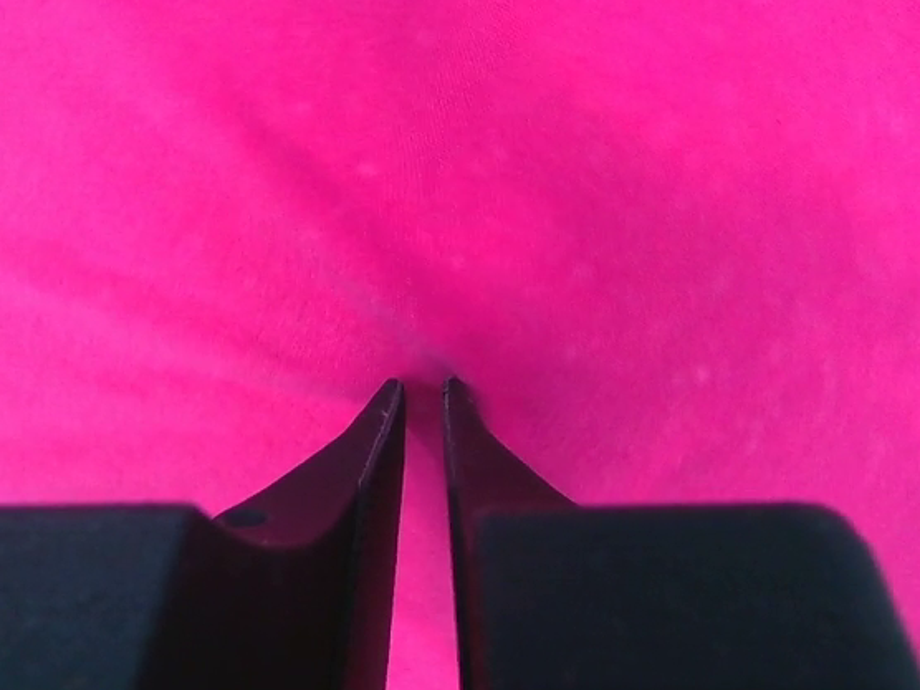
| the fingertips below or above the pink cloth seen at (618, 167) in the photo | below |
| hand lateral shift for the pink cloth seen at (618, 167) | right: 40 millimeters |
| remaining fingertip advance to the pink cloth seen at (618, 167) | 22 millimeters |
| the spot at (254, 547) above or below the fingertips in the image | below |
